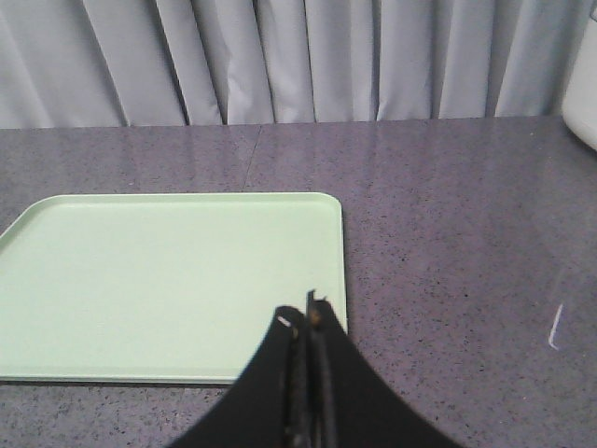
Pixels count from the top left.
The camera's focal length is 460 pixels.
### Tell me how far into the scene the surface at column 526, row 49 sits, measured from the camera. Give it in inches. Number only.
27.0

### Could you estimate how far the surface at column 383, row 327 is from the camera (inches)? Number only.
15.6

### How far off is the surface at column 590, row 409 from whoever took this picture (inches)? Number only.
12.8

### Say which is nearer to the lens: the surface at column 259, row 21 or the surface at column 81, row 270.
surface at column 81, row 270

### Give me the depth of the surface at column 395, row 100. Give it in inches. Number only.
29.2

### Say the depth of the surface at column 315, row 175. Give it in inches. Number only.
24.6

### Measure how far the surface at column 526, row 49 and the surface at column 395, row 100 are from each other. Give it in inches. Number only.
7.8

